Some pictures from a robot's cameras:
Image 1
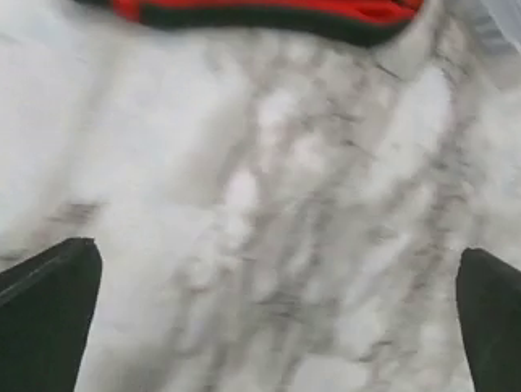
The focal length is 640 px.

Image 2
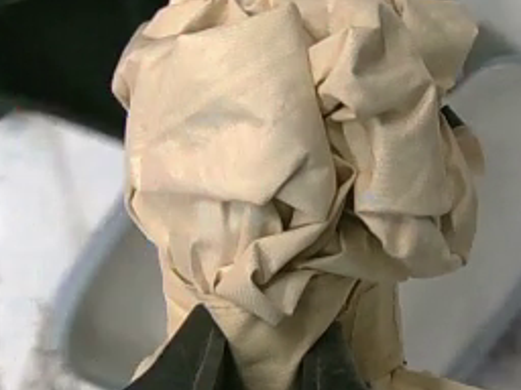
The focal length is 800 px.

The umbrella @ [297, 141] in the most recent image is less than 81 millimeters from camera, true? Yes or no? No.
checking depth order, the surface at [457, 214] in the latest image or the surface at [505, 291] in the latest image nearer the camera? The surface at [457, 214] in the latest image.
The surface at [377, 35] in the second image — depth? Approximately 115 millimeters.
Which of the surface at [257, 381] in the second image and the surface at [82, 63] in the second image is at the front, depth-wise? The surface at [257, 381] in the second image.
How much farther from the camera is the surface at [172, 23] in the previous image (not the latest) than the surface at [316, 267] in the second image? 153 millimeters.
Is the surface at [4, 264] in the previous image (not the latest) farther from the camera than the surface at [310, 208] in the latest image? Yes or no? Yes.
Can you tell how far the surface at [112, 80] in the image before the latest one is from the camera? Approximately 270 millimeters.
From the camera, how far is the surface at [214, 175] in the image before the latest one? Approximately 265 millimeters.
